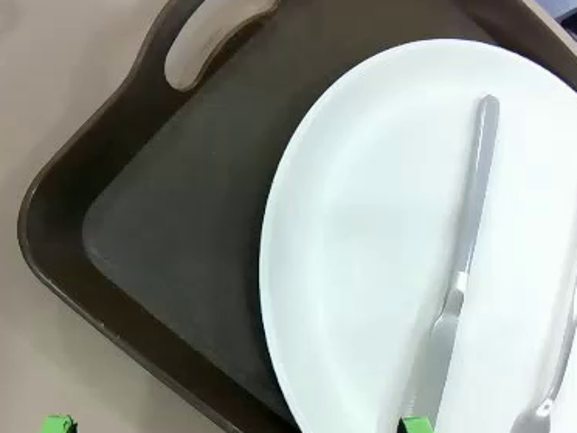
1. What's the spatial distance between pixel 340,336 and the white plate at 470,266 (inches)? Roughly is fine. Answer in JSON.
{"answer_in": 3}
2. Depth to the white plate at 470,266, please. (in inches) Roughly is fine. Answer in JSON.
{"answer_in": 10}
3. How far is pixel 137,154 from me, looking through this camera (inches)? Roughly is fine. Answer in JSON.
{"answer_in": 10}
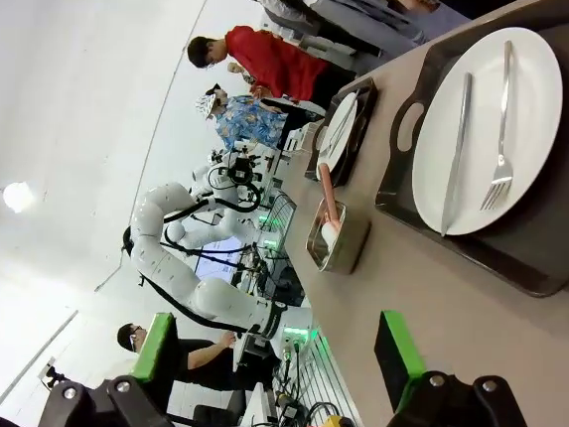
4. What's the spatial distance between the plate at 484,128 and pixel 123,98 (inches)? Roughly is fine. Answer in JSON.
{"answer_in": 212}
5. Depth to the plate at 484,128, please. (in inches) Roughly is fine. Answer in JSON.
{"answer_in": 14}
6. How far is pixel 123,98 from me, looking through this camera (inches)? Roughly is fine. Answer in JSON.
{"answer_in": 188}
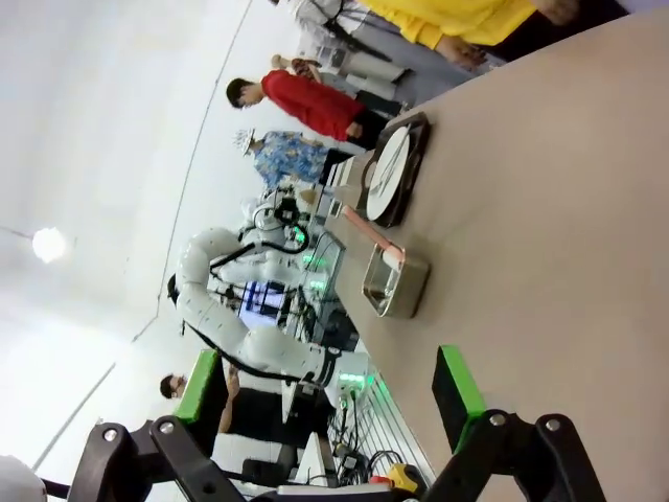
7. What's the spatial distance between pixel 53,474 and pixel 383,412 (inches)? Roughly is fine. Answer in JSON.
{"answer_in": 105}
8. Depth to the table at 554,209, please. (in inches) Roughly is fine. Answer in JSON.
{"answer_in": 15}
9. How far is pixel 53,474 from me, looking through this camera (inches)? Roughly is fine. Answer in JSON.
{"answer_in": 74}
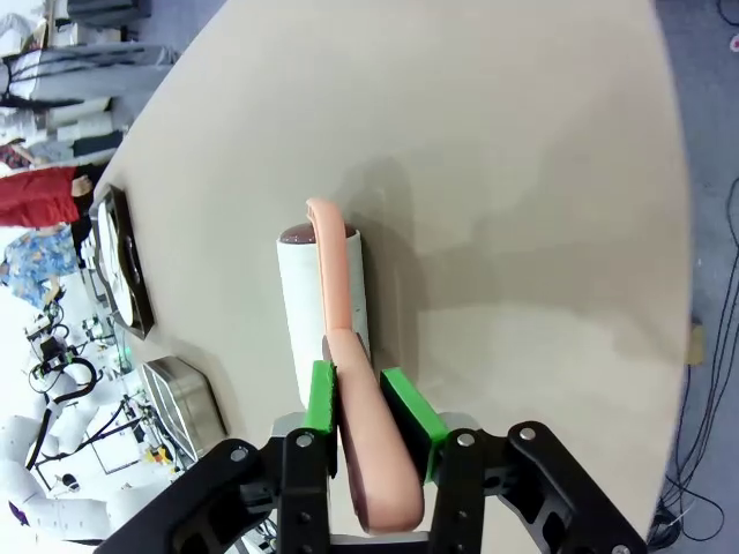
10. What's the spatial distance between the roller at 310,302 and pixel 144,57 (inches)? Roughly is fine. Answer in JSON.
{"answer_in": 94}
11. Depth to the roller at 310,302, please. (in inches) Roughly is fine. Answer in JSON.
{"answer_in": 8}
12. How far is pixel 589,234 from me, looking through this camera (inches)? Roughly is fine. Answer in JSON.
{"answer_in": 6}
